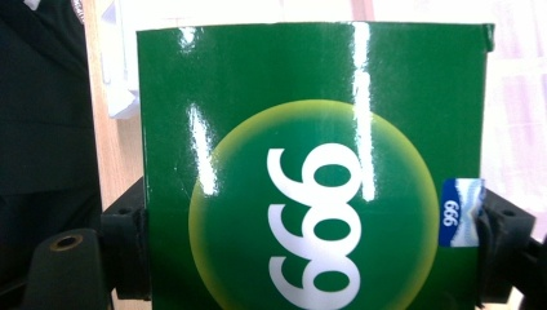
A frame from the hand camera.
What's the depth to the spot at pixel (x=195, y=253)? Approx. 2.6 in.
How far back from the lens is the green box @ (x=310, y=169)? Approx. 2.5 in.
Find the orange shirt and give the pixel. I can't tell, because I don't see any orange shirt.
